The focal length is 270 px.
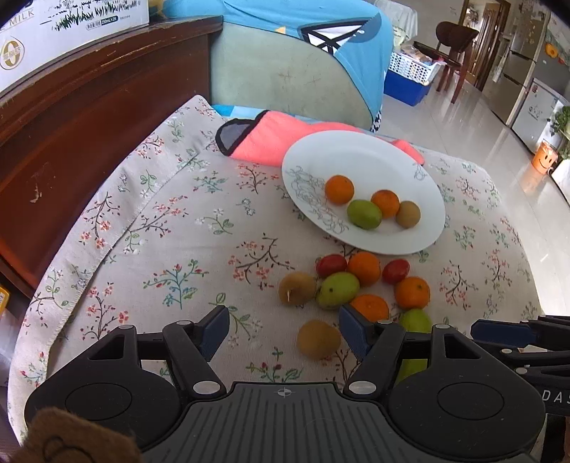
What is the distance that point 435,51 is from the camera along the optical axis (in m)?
1.55

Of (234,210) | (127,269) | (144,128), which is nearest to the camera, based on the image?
(127,269)

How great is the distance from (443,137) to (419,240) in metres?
1.41

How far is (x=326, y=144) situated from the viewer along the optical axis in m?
0.33

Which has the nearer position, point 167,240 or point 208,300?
point 208,300

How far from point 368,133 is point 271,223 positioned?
0.28 m

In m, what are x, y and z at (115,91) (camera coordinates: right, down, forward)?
(-0.186, -0.169, 0.210)

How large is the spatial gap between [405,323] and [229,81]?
1.581ft

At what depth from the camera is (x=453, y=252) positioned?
263 mm

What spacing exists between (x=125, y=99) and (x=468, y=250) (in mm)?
445

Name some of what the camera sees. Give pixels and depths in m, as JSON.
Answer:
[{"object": "brown kiwi", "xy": [408, 213], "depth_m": 0.257}, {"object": "blue cover", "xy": [361, 62], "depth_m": 0.345}, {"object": "green fruit", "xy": [364, 213], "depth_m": 0.247}, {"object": "white plate", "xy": [363, 156], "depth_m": 0.334}, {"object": "dark wooden cabinet", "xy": [82, 117], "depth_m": 0.181}, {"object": "pink cloth", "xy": [270, 137], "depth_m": 0.318}]

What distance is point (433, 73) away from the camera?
1.26m

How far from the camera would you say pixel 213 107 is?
0.41 metres

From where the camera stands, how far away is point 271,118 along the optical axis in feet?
1.10

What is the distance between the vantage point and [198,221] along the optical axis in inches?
9.94

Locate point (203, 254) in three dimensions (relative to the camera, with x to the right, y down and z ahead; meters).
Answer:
(-0.073, 0.007, 0.230)

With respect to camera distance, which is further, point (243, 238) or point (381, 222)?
point (381, 222)

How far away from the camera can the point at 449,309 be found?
0.716 feet
